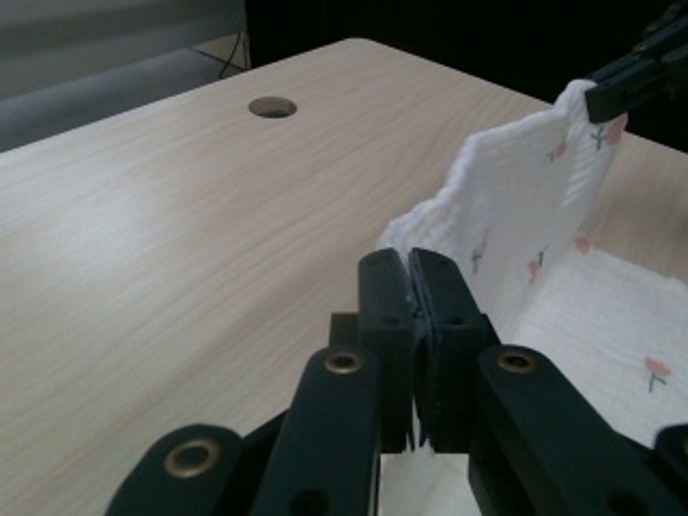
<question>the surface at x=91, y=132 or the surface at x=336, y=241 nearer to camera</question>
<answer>the surface at x=336, y=241</answer>
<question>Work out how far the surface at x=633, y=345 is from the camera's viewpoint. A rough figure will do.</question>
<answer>around 28 cm</answer>
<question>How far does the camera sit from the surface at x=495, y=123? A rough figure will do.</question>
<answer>around 49 cm</answer>
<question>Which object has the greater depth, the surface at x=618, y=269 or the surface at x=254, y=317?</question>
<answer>the surface at x=618, y=269</answer>
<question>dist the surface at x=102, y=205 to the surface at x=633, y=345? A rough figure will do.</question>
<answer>around 37 cm</answer>
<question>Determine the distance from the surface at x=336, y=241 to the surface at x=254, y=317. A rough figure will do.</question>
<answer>around 9 cm</answer>
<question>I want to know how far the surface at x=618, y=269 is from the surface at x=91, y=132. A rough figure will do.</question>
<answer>around 44 cm</answer>
